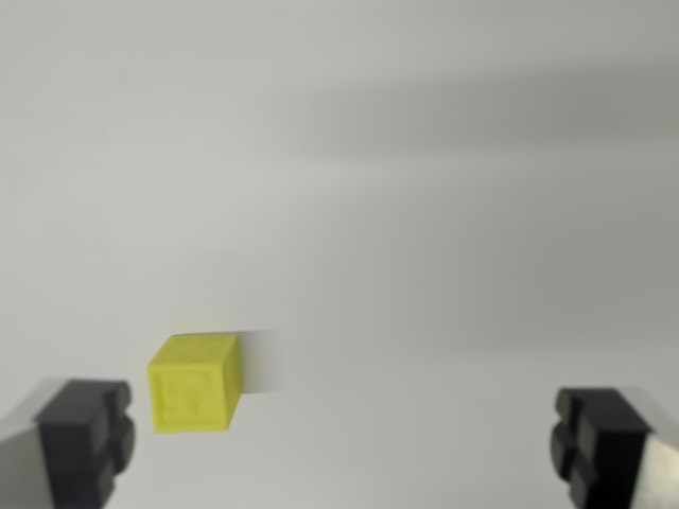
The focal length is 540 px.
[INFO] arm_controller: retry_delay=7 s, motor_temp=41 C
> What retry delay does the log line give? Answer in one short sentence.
The retry delay is 7 s.
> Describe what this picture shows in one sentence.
A small yellow cube sits on a plain light grey surface, with dark gripper fingers visible at the lower left and lower right edges.
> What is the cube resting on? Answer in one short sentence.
The cube is resting on a plain, pale surface.
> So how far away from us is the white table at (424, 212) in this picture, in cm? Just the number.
41.2
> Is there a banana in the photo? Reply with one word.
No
